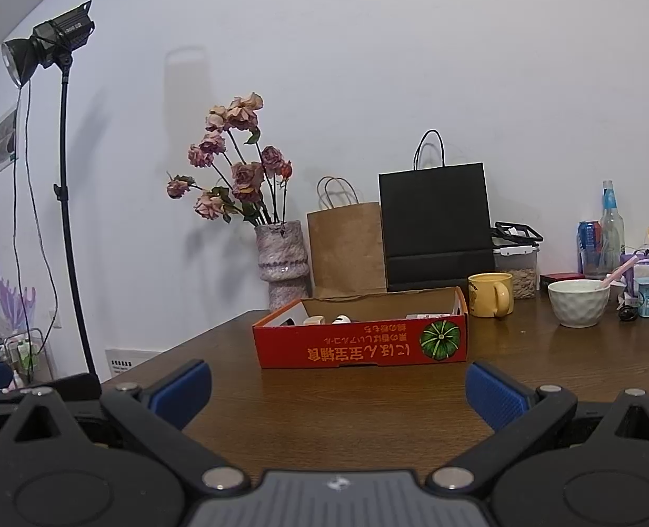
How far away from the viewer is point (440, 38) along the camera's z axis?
913 millimetres

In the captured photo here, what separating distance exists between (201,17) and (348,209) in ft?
2.933

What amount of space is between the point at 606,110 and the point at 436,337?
32.34 inches

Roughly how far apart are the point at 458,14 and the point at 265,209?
2.522 ft

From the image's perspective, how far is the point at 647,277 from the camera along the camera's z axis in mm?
556

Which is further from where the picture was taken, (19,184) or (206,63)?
(19,184)

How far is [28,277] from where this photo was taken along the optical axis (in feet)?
5.353

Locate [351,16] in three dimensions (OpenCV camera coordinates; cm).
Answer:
(7.1, -72.6, 98.3)

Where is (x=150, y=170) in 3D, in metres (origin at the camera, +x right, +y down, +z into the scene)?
(-0.618, -0.329, 1.267)

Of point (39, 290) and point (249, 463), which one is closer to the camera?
point (249, 463)

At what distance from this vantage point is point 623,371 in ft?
1.232

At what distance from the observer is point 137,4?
1225mm

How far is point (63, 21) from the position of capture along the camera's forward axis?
863mm

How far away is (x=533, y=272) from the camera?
0.830 m

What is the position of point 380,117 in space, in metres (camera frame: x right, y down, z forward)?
(0.147, -0.395, 0.999)

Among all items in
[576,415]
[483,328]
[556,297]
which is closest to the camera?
[576,415]

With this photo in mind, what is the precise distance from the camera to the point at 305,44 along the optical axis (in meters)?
1.038

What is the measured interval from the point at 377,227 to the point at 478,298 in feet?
1.073

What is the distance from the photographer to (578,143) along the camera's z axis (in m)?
0.832

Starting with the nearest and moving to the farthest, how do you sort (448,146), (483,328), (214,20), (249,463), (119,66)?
(249,463), (483,328), (448,146), (214,20), (119,66)

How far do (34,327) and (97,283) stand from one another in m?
0.710

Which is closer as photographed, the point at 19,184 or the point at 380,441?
the point at 380,441

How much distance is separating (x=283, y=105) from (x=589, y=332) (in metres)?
0.971
